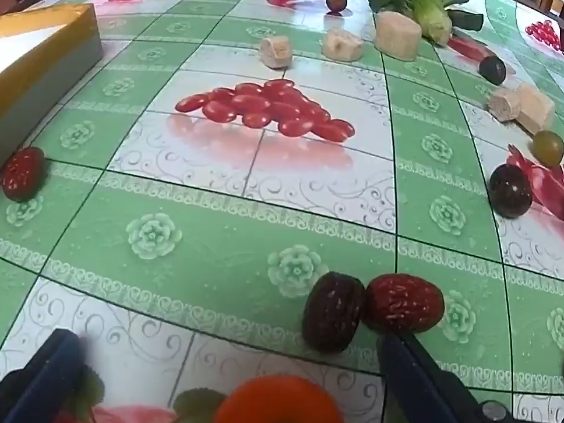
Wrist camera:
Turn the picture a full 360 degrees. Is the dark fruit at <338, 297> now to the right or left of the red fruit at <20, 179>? Right
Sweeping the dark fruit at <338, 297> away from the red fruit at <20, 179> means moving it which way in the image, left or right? Right
